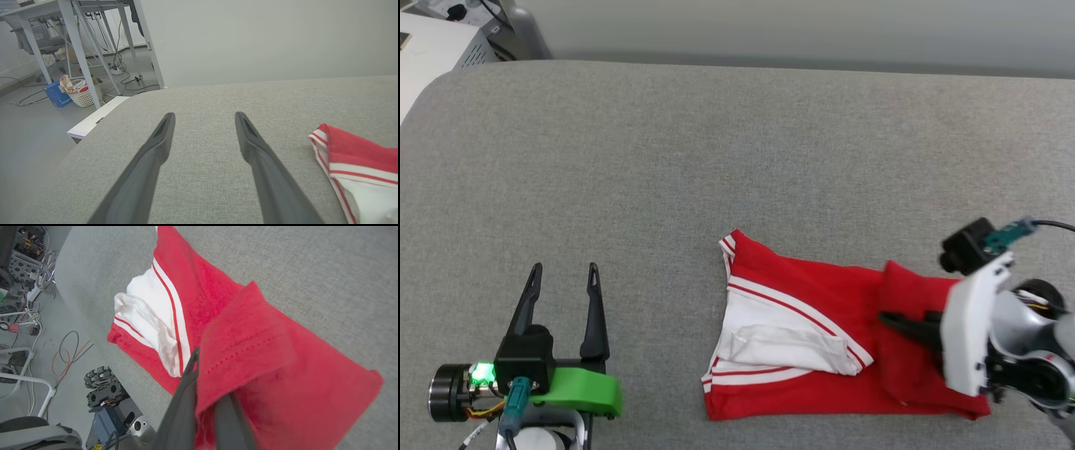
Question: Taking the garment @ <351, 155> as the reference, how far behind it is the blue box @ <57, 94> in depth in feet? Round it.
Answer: 4 ft

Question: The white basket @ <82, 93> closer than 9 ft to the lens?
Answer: yep

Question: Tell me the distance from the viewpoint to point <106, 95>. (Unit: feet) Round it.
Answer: 5 ft

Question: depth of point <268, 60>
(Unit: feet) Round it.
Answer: 2 ft

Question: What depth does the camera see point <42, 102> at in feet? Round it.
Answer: 5 ft

